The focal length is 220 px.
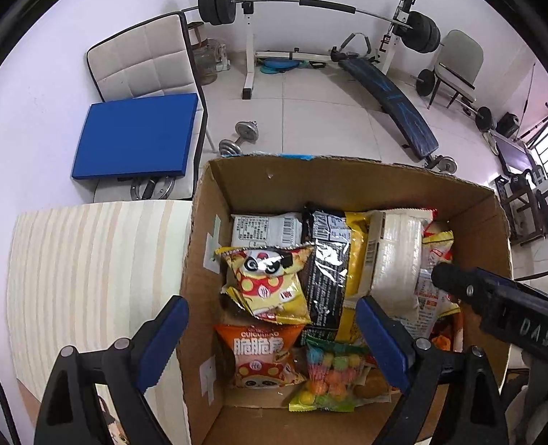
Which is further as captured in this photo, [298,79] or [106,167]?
[298,79]

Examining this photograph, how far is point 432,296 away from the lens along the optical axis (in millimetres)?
169

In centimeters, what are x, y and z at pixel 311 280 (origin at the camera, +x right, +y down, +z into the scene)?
(3.6, 5.6, 20.6)

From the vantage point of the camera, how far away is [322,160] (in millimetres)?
171

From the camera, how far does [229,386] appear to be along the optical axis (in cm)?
19.5

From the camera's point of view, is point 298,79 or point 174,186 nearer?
point 174,186

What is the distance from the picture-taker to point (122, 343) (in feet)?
0.200

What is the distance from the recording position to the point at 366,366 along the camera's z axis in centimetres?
18.6

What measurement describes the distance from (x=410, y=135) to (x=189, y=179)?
125.3 centimetres

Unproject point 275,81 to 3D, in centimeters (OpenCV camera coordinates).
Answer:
(1.4, -105.0, 140.8)

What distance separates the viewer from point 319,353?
0.188m

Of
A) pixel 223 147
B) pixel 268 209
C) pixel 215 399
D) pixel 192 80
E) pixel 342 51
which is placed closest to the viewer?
pixel 215 399

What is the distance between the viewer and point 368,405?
172mm

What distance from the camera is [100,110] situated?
537 mm

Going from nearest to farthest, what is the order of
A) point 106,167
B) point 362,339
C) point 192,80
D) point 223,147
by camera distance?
point 362,339, point 106,167, point 192,80, point 223,147

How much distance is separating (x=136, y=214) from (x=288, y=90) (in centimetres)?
145.9

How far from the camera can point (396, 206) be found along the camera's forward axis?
229 mm

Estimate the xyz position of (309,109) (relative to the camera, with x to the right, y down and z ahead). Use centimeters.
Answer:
(23.2, -73.6, 129.3)

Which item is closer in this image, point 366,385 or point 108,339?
point 366,385

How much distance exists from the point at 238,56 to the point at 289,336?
2.024 m

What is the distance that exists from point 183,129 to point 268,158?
562 mm

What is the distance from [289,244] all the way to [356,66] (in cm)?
158.1

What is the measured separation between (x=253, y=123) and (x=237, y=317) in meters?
1.159
